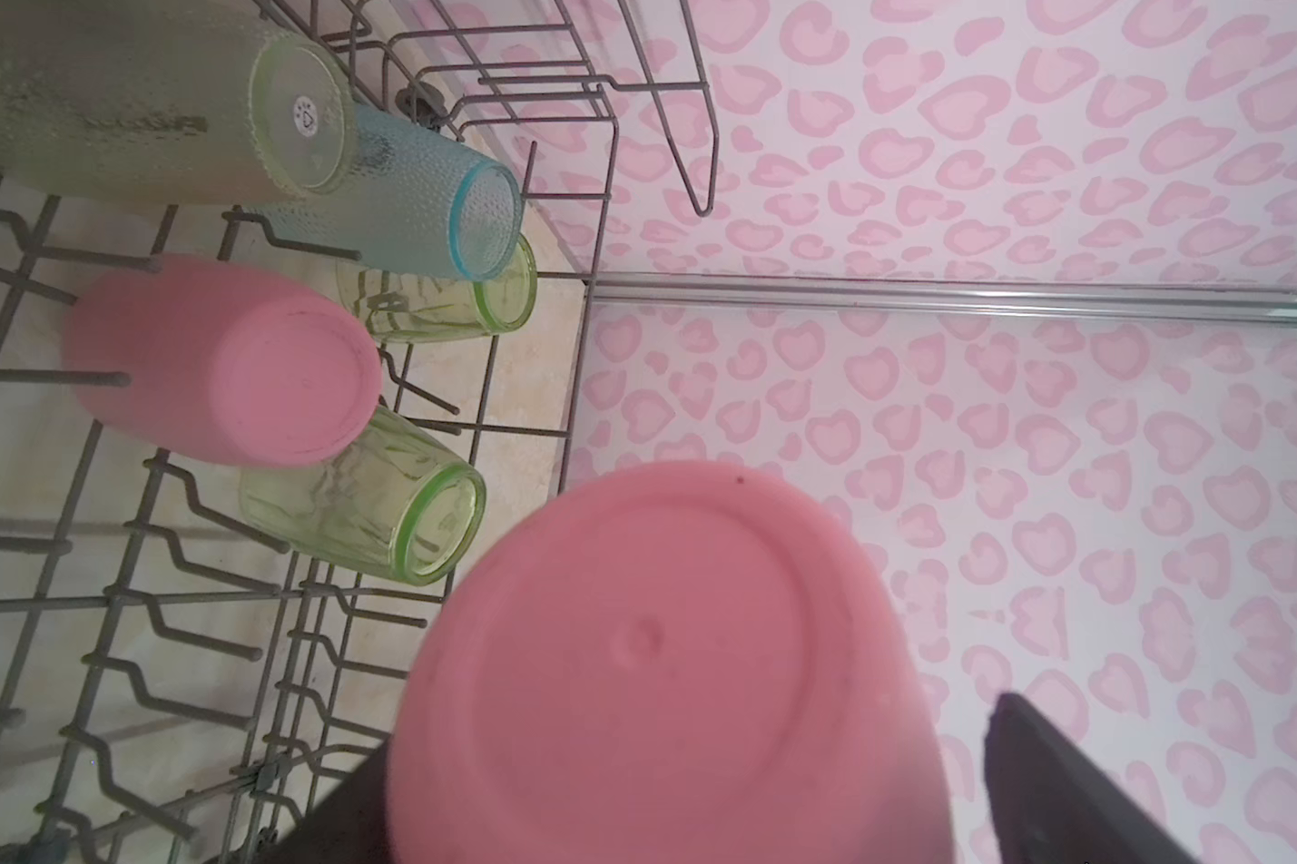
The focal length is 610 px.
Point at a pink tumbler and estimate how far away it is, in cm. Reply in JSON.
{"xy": [663, 750], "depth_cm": 6.5}
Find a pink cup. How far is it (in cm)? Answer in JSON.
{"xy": [250, 364], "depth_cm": 20.7}
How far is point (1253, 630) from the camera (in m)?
0.688
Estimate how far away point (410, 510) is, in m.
0.294
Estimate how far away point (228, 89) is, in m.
0.199
